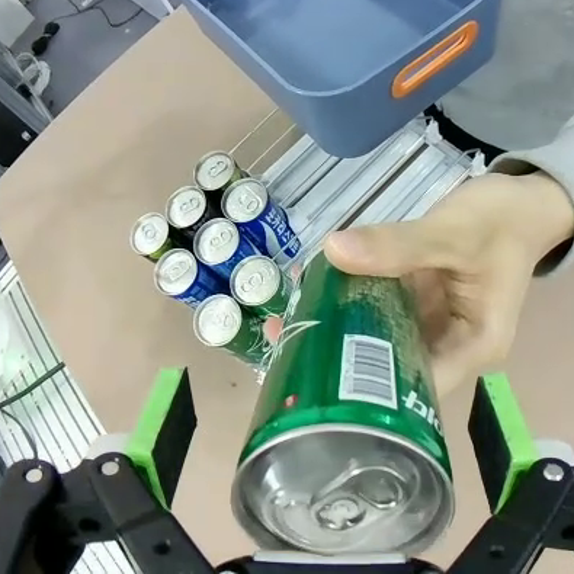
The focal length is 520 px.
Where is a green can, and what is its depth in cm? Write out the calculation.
Position in the image: (225, 327)
Edges: (225, 349), (242, 310)
Span in the image = sqrt((242 - 225)^2 + (349 - 310)^2) = 43 px
Real span: about 4.2 cm
Depth = focal length * real span / span in the image = 520 * 4.2 / 43 = 50.8 cm
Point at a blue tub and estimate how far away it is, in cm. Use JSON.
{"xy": [350, 0], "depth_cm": 46.5}
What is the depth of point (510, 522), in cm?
8.0
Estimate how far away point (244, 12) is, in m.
0.489
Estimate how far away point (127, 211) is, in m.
0.760
